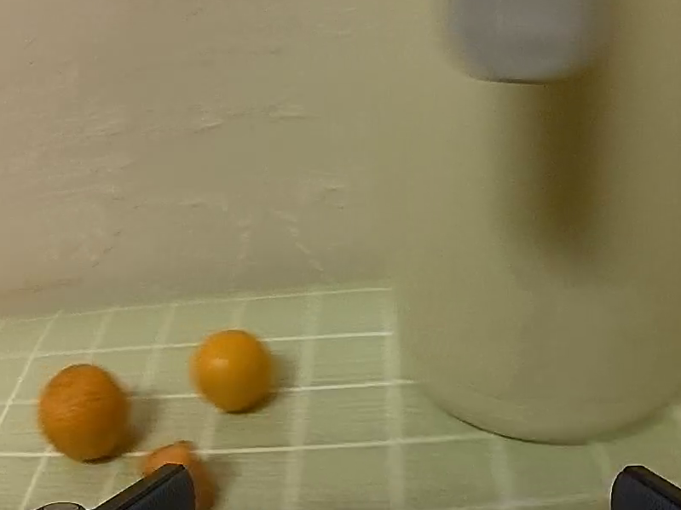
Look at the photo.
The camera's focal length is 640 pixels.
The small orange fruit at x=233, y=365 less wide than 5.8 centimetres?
Yes.
